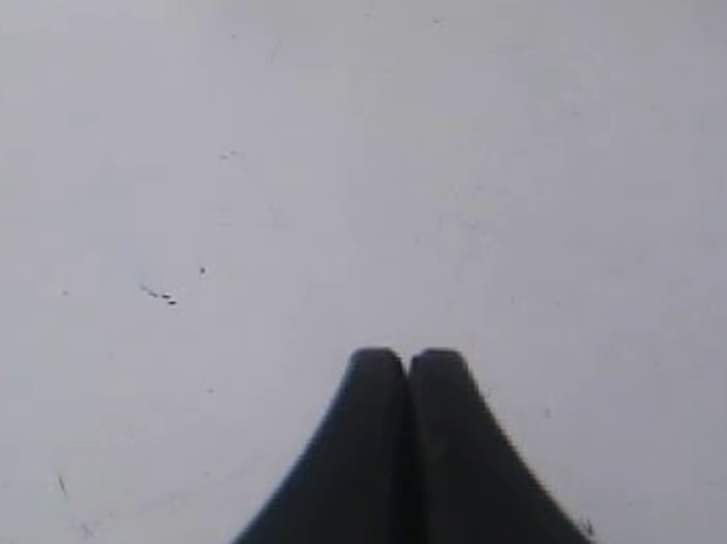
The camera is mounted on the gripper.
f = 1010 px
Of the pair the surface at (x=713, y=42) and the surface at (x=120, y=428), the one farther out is the surface at (x=713, y=42).
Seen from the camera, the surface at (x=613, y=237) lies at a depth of 35.0 cm.
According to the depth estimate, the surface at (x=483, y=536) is 8.0 cm from the camera.
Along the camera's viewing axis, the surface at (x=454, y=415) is 10.0 cm out.
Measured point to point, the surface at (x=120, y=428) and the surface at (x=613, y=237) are 17.4 cm apart.
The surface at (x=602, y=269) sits 34.0 cm from the camera.
